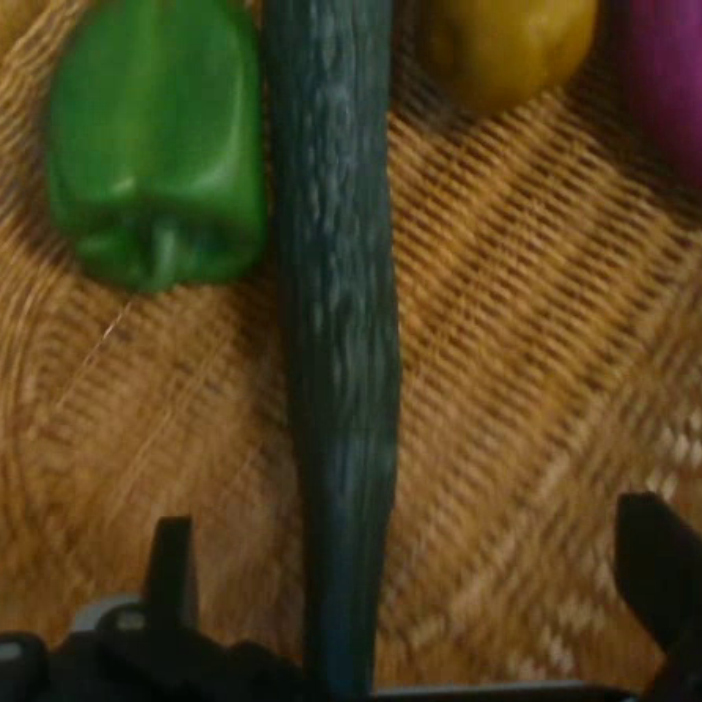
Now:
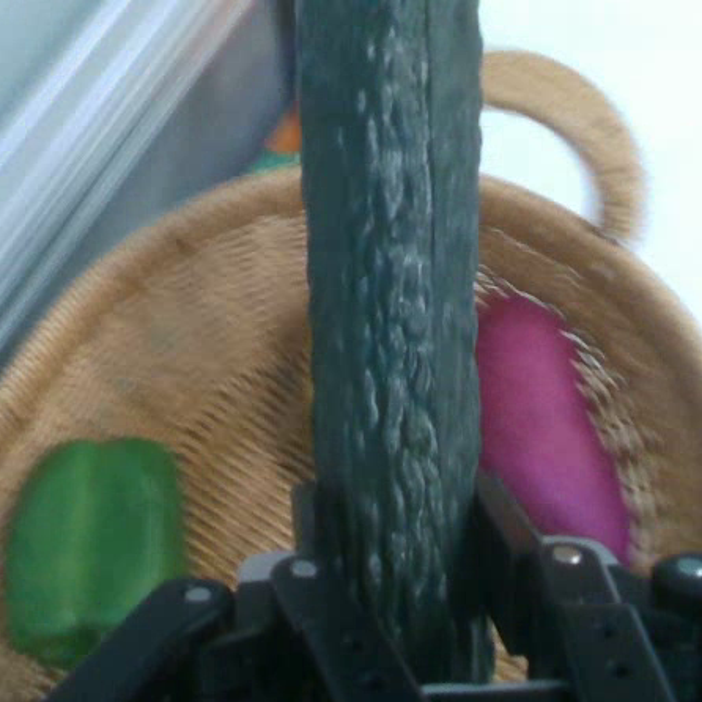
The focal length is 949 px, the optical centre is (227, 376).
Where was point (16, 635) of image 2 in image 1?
[56, 198]
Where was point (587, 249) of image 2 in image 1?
out of view
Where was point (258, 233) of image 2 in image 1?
out of view
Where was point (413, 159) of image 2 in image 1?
out of view
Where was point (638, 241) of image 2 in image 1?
out of view
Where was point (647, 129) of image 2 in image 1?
out of view
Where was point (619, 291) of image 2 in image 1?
out of view
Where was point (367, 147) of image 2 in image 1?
out of view
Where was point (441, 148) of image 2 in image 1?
out of view
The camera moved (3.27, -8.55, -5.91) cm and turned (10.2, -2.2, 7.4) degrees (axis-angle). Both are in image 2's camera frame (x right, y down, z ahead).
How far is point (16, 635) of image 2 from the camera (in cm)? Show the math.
Same point in image 1: (56, 198)
Lens distortion: small
Without the rotation = (56, 198) rotated by (-10.2, 2.2, -7.4) degrees = (85, 390)
Parallax in y = 390 - 635 = -245 px
Pixels from centre = 390 - 376 = 14 px
Depth = (focal length * move down - pixels from centre * move ahead) / parallax = (949 * (-8.55) - 14 * (-5.91)) / (-245) = (-8113.95 - (-82.74)) / (-245) = -8031.21 / (-245) = 32.8 cm
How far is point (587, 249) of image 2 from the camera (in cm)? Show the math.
Same point in image 1: out of view, so can't triangulate
Depth by eye: about 33.8 cm
